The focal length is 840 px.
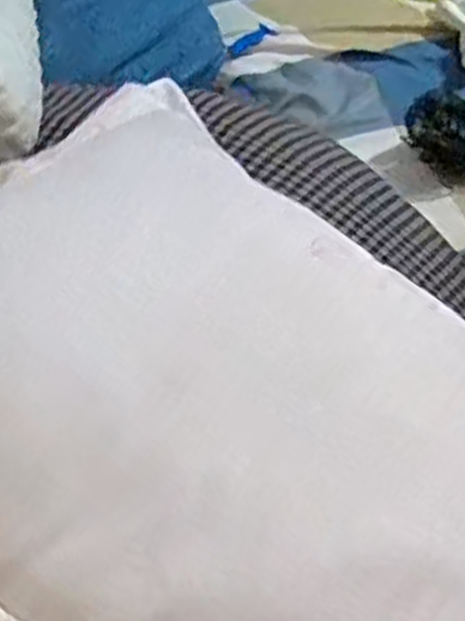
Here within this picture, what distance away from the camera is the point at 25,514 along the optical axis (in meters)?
0.39

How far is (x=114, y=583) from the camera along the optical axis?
0.37 m

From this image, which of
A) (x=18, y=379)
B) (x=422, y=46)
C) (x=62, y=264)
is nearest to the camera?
(x=18, y=379)

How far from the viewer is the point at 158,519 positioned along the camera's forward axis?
0.38 meters

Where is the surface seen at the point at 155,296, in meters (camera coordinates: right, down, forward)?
(-0.044, -0.007, 0.467)

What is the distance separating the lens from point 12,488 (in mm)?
394

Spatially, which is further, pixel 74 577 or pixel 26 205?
pixel 26 205

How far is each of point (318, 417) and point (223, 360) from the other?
0.06 metres

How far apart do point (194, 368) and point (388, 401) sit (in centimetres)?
10.5

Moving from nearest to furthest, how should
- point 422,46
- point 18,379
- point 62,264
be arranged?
point 18,379 → point 62,264 → point 422,46

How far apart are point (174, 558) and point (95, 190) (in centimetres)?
25.6

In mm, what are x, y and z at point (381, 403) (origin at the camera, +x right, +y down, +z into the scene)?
(79, 50, 447)

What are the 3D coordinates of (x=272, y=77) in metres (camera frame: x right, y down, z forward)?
(0.045, -0.269, 0.999)

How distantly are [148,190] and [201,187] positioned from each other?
0.04 metres

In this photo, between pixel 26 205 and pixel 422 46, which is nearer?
pixel 26 205

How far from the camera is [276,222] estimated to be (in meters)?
0.53

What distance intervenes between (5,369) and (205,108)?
417 millimetres

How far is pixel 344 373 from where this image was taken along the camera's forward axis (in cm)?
45.4

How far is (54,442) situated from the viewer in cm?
40.1

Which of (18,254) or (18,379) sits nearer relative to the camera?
(18,379)

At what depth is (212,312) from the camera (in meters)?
0.47

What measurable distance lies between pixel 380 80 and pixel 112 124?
0.44 meters

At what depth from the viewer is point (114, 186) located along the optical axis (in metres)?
0.54
